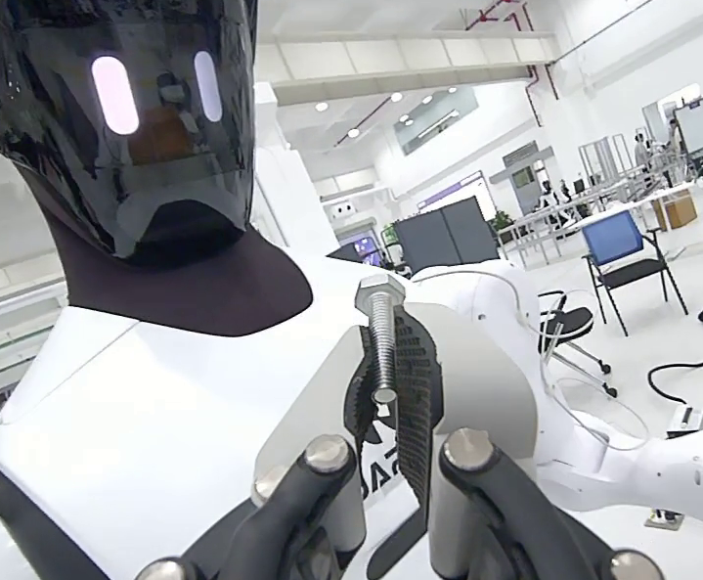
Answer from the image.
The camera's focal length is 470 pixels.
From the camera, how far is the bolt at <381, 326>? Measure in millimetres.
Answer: 128mm.
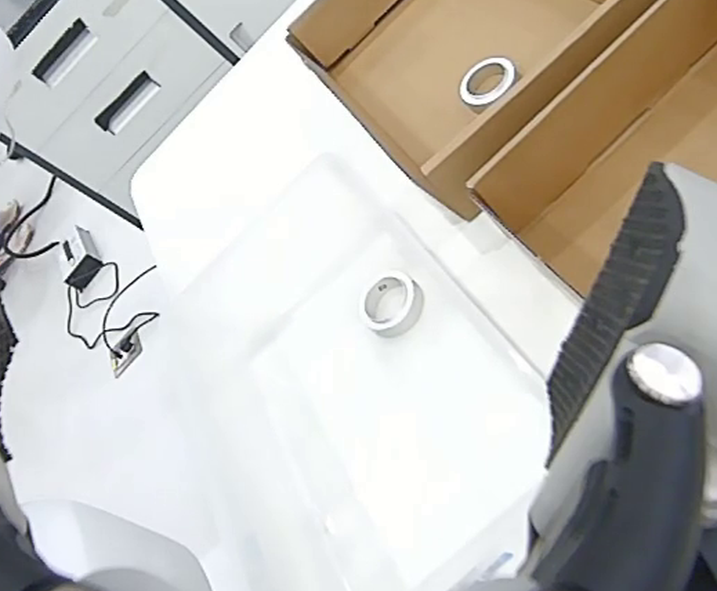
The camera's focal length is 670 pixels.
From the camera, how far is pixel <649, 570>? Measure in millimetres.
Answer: 68mm.
